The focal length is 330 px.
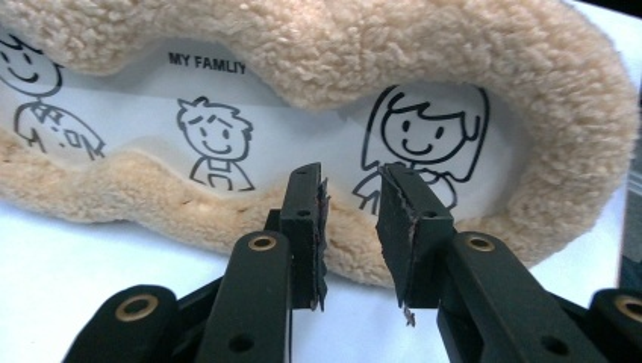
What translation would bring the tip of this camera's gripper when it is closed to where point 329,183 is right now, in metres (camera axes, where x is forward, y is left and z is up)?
(0.016, 0.007, 0.001)

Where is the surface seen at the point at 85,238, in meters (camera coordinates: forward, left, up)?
(0.171, 0.123, -0.030)

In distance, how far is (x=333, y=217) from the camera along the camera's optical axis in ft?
0.440

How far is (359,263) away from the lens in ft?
0.456

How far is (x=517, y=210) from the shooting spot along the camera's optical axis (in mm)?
118

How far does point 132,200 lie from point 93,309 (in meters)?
0.056

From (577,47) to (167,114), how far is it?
0.136m

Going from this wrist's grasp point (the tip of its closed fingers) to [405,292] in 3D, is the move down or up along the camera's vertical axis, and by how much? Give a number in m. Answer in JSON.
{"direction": "down", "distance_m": 0.026}

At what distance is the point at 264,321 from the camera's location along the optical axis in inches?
2.05

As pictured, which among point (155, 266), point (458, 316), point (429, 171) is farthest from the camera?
point (155, 266)

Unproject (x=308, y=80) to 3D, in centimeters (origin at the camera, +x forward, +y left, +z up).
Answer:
(9.3, 0.4, 2.8)

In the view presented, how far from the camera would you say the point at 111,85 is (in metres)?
0.128

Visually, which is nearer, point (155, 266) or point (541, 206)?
point (541, 206)

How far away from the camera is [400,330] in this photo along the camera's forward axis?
0.489 ft

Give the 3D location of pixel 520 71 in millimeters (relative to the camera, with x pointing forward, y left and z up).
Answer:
(86, -52, 29)

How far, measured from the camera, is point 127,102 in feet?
0.432

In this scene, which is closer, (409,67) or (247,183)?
(409,67)

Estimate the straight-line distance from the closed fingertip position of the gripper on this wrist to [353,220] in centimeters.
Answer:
2.6

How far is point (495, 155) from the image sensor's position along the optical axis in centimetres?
11.7

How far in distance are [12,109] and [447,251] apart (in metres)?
0.184

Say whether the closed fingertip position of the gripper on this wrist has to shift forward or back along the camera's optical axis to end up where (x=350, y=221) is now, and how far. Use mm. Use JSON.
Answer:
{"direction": "forward", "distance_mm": 22}

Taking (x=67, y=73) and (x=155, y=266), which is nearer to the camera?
(x=67, y=73)

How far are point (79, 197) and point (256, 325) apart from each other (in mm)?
142

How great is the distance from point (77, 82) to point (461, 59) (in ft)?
0.462

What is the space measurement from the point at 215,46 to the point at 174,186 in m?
0.067

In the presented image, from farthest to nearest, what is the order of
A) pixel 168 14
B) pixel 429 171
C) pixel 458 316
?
pixel 429 171
pixel 168 14
pixel 458 316

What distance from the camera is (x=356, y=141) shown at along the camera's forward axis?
12.4 centimetres
